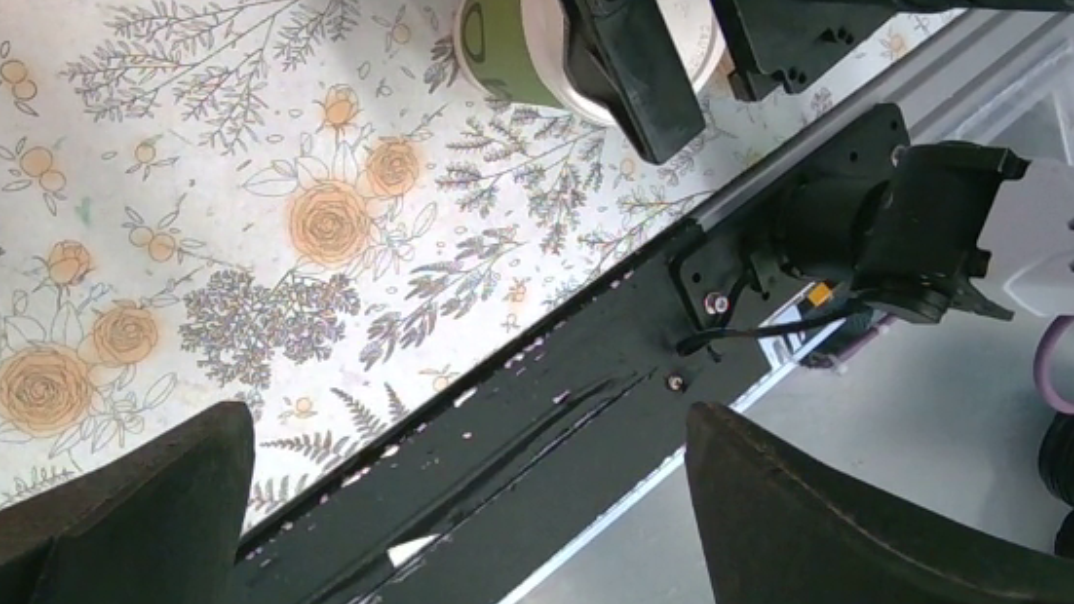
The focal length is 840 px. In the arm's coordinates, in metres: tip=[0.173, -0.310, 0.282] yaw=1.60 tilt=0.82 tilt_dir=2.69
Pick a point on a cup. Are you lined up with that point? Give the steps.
Cup: pixel (496, 41)
Spot straight below the gripper: (220, 256)
Error right in the image ≈ 0.110 m
Error up in the image ≈ 0.095 m
Image right, in the arm's axes = (cos(yaw), sin(yaw)) = (cos(1.60), sin(1.60)) = (-0.029, 1.000)
Image up, in the arm's axes = (-sin(yaw), cos(yaw)) = (-1.000, -0.029)
Move = error right · image right + error up · image up = 0.110 · (-0.029, 1.000) + 0.095 · (-1.000, -0.029) = (-0.098, 0.107) m
Goal = tip + move = (0.173, -0.310) + (-0.098, 0.107) = (0.075, -0.203) m
Distance to move = √((-0.098)² + 0.107²) = 0.145 m
Lined up (within 0.02 m)? 0.145 ≥ 0.02, so no
